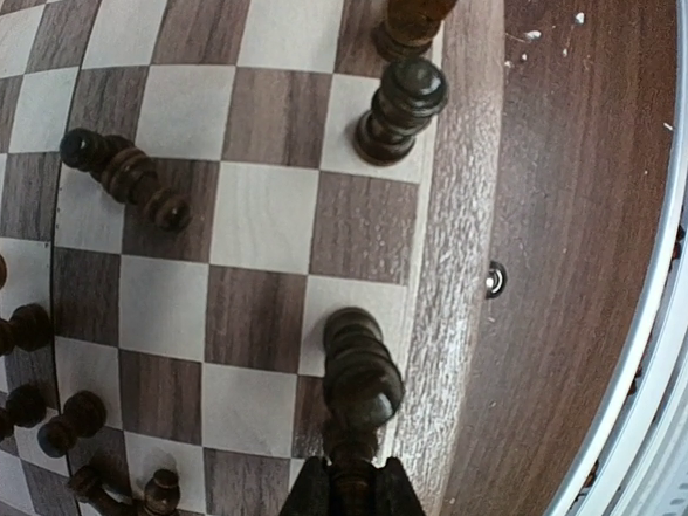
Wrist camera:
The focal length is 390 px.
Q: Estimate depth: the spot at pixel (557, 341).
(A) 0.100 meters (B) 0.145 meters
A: (B) 0.145 meters
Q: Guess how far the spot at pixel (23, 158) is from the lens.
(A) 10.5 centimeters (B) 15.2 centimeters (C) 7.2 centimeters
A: (A) 10.5 centimeters
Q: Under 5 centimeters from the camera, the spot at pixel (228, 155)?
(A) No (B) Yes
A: (A) No
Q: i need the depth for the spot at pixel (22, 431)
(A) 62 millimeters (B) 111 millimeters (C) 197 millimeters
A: (B) 111 millimeters
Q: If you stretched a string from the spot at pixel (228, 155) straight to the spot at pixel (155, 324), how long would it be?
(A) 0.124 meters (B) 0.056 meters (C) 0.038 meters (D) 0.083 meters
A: (B) 0.056 meters
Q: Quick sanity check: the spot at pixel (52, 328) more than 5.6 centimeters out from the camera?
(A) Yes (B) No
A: (A) Yes
